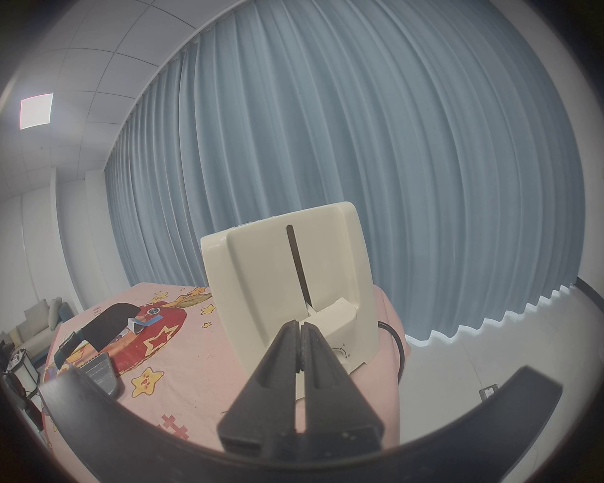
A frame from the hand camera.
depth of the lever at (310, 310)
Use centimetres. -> About 11.3 cm.
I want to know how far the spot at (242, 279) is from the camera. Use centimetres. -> Maybe 9.2 cm.
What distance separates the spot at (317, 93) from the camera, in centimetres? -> 60.9 cm from the camera.
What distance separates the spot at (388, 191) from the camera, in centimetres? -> 66.6 cm, roughly.
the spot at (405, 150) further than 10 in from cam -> Yep
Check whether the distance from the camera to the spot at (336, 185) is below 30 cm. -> Nope
